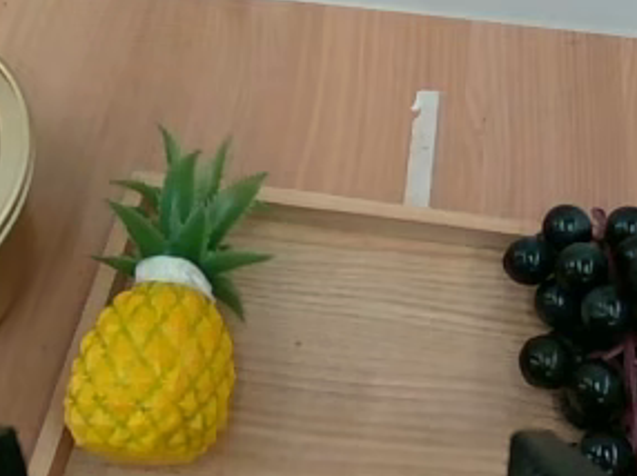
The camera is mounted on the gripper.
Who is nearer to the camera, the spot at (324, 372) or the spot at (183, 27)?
the spot at (324, 372)
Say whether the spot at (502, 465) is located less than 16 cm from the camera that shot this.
no
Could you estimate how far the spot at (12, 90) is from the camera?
36.1 cm
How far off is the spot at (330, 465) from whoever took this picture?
33.9 cm
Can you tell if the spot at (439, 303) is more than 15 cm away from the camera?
yes
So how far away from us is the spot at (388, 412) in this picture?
35.0 cm
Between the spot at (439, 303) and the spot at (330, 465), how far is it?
8.6 cm
